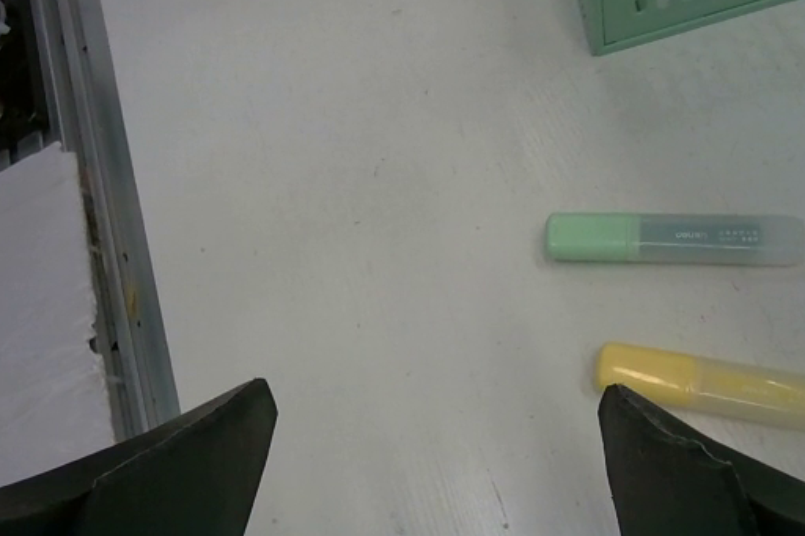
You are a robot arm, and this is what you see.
Suppose you trimmed away the right half of the picture. Would most of the yellow highlighter near column 739, row 390 remain?
Answer:
no
Starting at the middle of the photo, does the path to the yellow highlighter near column 739, row 390 head away from or towards the right border?
Answer:
towards
